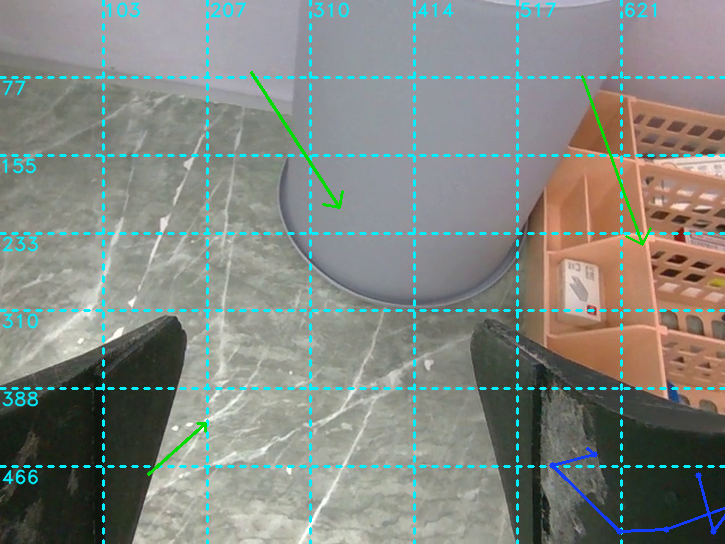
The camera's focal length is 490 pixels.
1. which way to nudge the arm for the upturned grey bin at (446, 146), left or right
Going by the photo, right.
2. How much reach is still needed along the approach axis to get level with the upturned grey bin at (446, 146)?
About 15.9 cm, forward only.
